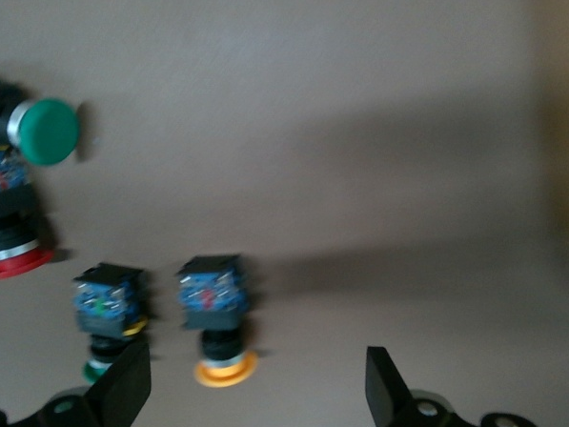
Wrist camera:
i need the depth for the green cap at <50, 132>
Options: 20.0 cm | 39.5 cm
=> 20.0 cm
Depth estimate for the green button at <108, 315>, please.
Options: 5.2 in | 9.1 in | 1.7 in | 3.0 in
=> 9.1 in
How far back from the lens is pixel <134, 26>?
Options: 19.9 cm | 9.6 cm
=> 19.9 cm
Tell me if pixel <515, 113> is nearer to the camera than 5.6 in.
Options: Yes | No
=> No
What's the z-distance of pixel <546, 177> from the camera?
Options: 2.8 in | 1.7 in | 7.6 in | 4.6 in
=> 7.6 in
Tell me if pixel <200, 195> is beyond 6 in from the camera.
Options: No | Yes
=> Yes
